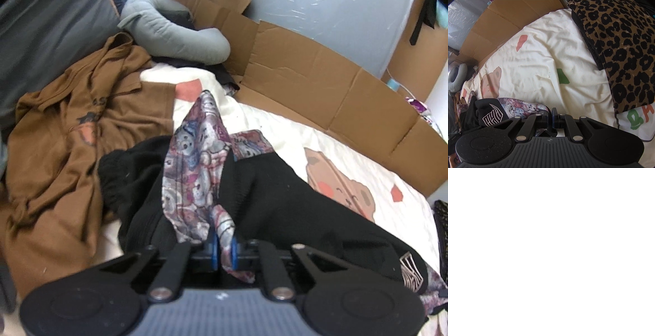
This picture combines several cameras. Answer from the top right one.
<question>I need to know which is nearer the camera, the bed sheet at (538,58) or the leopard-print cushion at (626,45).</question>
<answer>the leopard-print cushion</answer>
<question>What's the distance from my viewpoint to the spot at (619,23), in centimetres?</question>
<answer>10.6cm</answer>
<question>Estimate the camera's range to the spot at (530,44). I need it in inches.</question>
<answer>11.3in</answer>
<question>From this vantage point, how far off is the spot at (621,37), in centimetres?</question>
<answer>11.2cm</answer>
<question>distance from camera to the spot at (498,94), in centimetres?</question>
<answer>31.1cm</answer>
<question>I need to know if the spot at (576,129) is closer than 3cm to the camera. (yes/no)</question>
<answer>no</answer>
